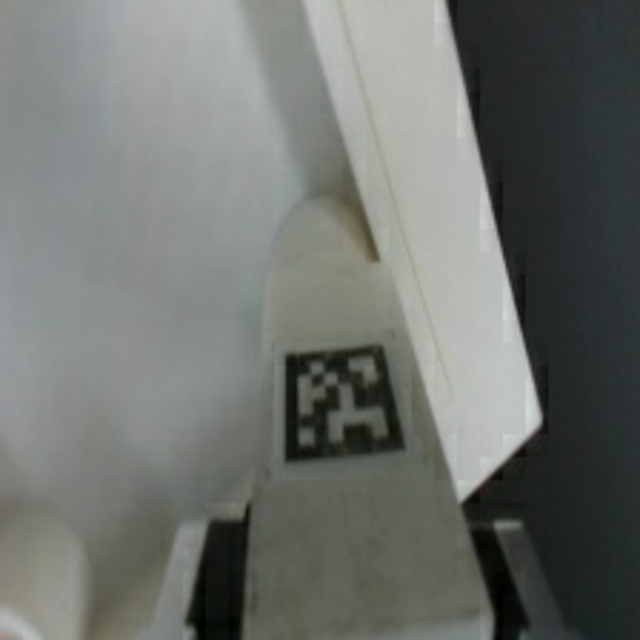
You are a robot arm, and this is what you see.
Identify the one closer to the camera: the spot at <318, 27> or the spot at <15, 187>. the spot at <318, 27>
Would you say the spot at <41, 284> is behind the spot at <84, 535>, depth-wise, from the camera's view? (yes/no) no
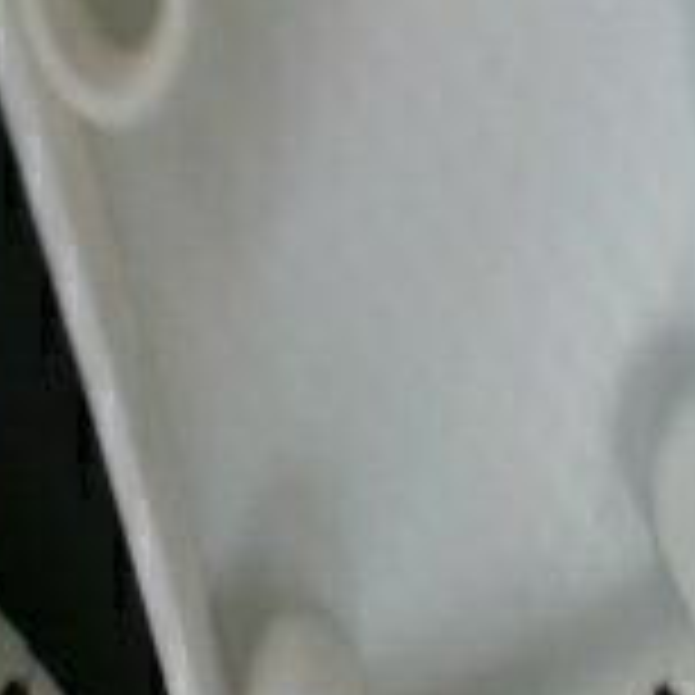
Identify the one closer to the camera: the spot at <56, 74> or the spot at <692, 479>. the spot at <56, 74>
Would you say the spot at <65, 183> is behind the spot at <174, 533>, depth-wise, from the camera's view? (yes/no) no
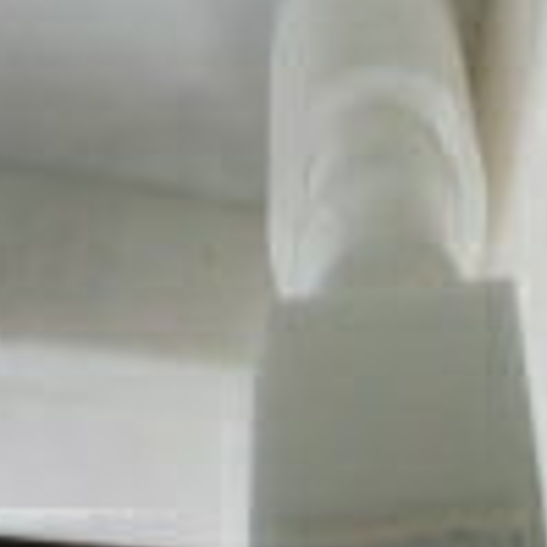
Identify the one closer to the camera: the spot at <339, 46> or the spot at <168, 494>. the spot at <339, 46>
